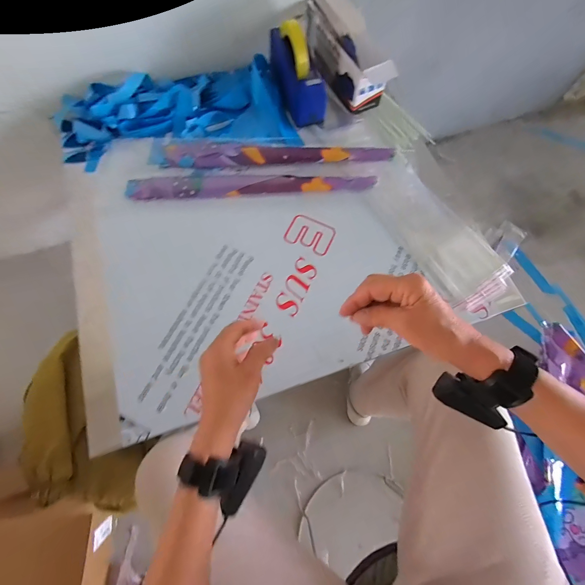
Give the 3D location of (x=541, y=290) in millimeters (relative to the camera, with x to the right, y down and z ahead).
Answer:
(817, -7, 984)

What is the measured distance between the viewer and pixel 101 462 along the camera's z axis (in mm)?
521

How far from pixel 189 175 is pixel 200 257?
7.41 inches

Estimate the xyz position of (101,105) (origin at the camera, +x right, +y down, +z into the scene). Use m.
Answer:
(-0.412, -0.402, 0.646)

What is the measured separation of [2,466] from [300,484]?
79.6 centimetres

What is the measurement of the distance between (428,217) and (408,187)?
7.8 centimetres

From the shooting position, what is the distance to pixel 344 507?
813mm

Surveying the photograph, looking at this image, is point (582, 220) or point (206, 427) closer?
point (206, 427)

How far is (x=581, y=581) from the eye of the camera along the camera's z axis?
67.7cm

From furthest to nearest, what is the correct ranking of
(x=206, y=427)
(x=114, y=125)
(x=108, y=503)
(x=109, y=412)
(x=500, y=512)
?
(x=114, y=125), (x=108, y=503), (x=109, y=412), (x=500, y=512), (x=206, y=427)

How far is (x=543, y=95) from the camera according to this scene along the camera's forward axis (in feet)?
3.910

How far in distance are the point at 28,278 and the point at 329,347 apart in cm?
128.3

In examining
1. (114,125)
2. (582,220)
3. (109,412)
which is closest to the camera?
(109,412)

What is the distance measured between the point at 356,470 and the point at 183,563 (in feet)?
2.304

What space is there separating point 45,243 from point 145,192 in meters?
0.903

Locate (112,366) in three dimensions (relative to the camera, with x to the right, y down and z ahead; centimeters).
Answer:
(-30.7, 12.6, 51.2)

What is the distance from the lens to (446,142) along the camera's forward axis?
49.26 inches

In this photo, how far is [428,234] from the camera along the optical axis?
589 millimetres

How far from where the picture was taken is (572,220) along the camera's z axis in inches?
43.58

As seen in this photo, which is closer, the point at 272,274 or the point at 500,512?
the point at 500,512

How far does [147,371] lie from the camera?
1.719ft

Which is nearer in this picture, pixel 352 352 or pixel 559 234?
pixel 352 352

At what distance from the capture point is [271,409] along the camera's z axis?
0.882 m
